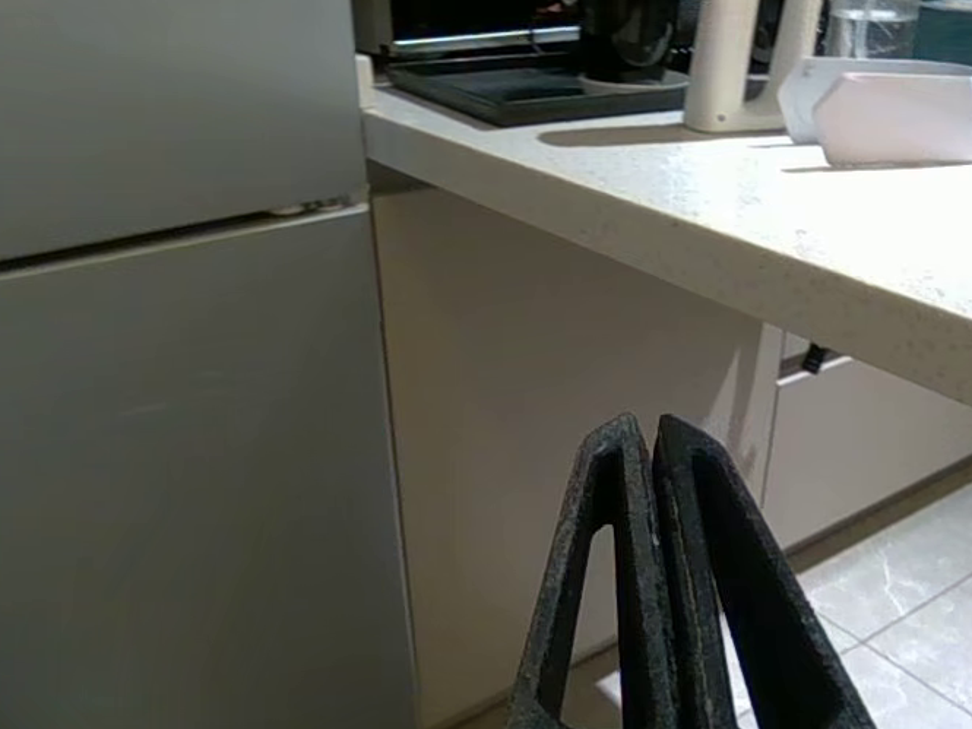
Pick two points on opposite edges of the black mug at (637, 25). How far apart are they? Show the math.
True span: about 8.2 cm
Endpoints: (581, 25), (676, 25)
Span in pixels = 676 - 581 = 95 px
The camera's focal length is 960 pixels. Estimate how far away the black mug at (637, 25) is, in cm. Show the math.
Distance from the camera = focal length * true span / span in pixels = 960 * 8.2 / 95 = 82.9 cm
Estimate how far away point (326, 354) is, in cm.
81.1
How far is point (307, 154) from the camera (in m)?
0.730
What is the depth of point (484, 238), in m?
0.950
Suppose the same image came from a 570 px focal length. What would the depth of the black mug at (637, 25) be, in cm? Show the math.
Distance from the camera = focal length * true span / span in pixels = 570 * 8.2 / 95 = 49.2 cm
